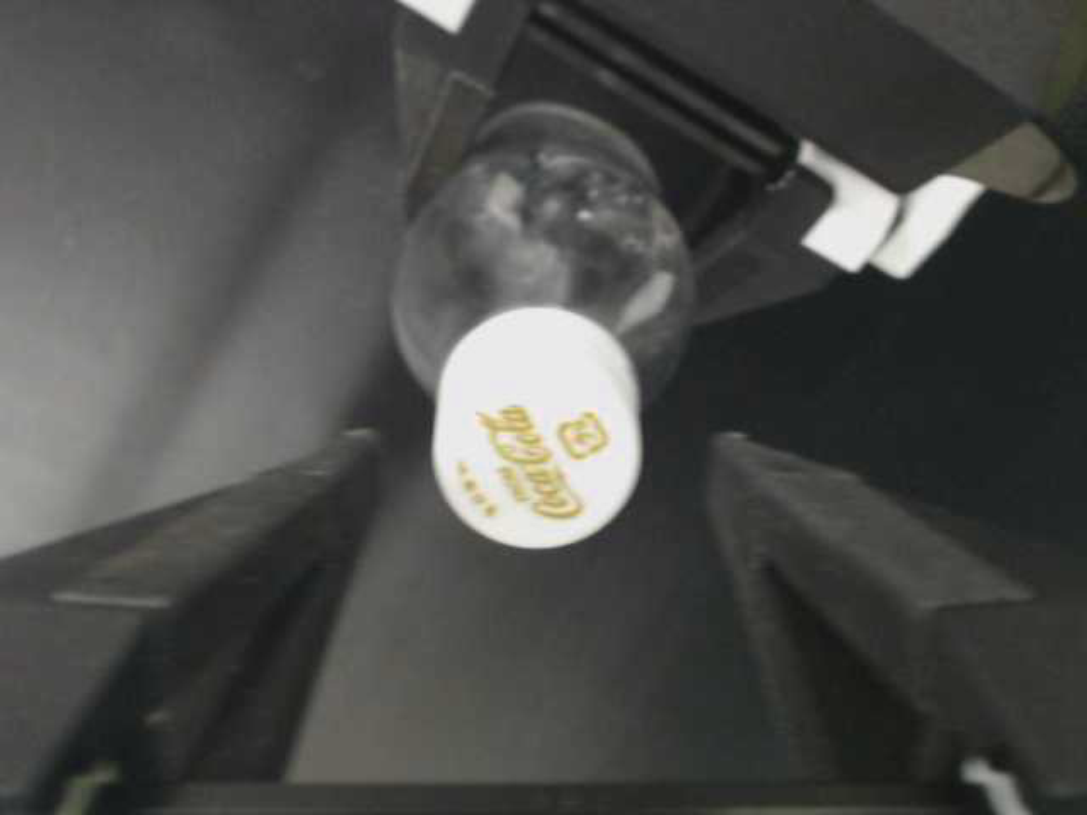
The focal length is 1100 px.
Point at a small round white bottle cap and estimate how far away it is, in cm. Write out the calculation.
Pixel: (537, 432)
Opposite edges: (536, 308), (536, 547)
Size in pixels = 547 − 308 = 239 px
Physical size ≈ 3.8 cm
Depth = focal length × physical size / size in pixels = 1100 × 3.8 / 239 = 17.5 cm
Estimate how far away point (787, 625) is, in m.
0.131
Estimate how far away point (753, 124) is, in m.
0.255
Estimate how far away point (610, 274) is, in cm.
21.8
